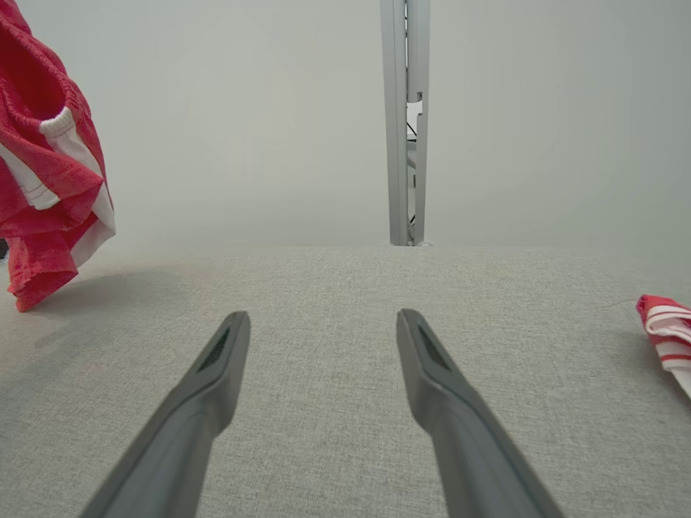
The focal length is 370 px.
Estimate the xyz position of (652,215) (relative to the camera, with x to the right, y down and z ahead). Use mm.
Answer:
(491, -70, 609)

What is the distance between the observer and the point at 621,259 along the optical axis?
0.355 metres

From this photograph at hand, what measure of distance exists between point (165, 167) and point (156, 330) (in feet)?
1.741

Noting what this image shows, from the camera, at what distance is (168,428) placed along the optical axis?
0.067 meters

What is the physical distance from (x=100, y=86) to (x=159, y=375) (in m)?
0.677

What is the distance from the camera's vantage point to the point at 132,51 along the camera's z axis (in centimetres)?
62.7

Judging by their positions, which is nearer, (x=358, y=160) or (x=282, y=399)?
(x=282, y=399)

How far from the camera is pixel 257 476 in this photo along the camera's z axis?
0.187 meters

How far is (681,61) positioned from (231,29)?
2.175 feet

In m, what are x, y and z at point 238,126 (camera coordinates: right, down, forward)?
(-0.200, -0.248, 0.668)

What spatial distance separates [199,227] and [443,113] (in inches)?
21.28

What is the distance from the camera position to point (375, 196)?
2.277 feet

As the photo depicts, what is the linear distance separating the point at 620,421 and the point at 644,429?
1.1cm

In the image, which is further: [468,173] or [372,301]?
[468,173]

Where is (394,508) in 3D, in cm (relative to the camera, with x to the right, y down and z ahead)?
(2.3, 11.6, 17.1)

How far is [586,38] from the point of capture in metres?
0.518

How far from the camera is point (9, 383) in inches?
10.78

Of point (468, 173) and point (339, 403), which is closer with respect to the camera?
point (339, 403)

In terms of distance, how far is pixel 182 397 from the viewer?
0.074 m

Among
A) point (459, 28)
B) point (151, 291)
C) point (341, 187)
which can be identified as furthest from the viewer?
point (341, 187)

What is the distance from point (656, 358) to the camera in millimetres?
241

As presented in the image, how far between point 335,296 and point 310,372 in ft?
0.309

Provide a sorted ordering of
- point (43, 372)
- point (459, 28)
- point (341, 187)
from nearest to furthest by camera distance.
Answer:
point (43, 372) → point (459, 28) → point (341, 187)
